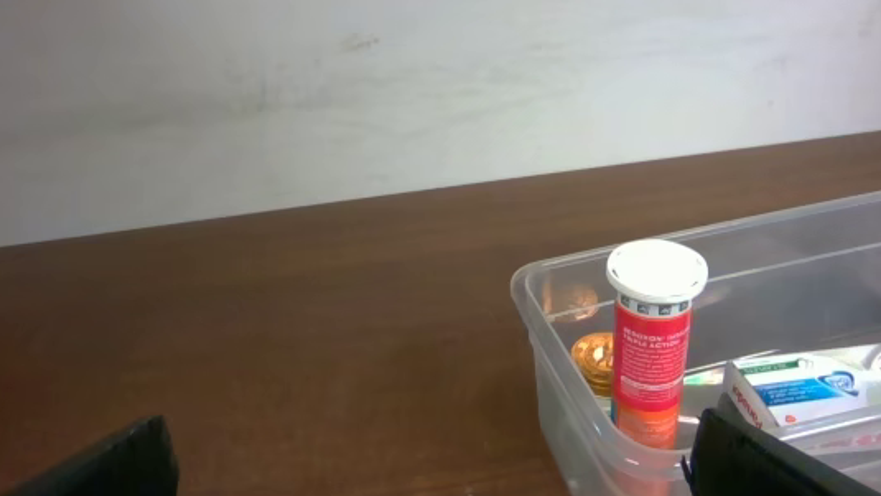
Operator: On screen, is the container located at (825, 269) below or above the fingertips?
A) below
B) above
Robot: B
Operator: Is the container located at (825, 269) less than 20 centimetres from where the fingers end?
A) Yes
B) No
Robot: B
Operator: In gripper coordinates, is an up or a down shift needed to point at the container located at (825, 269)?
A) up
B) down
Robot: B
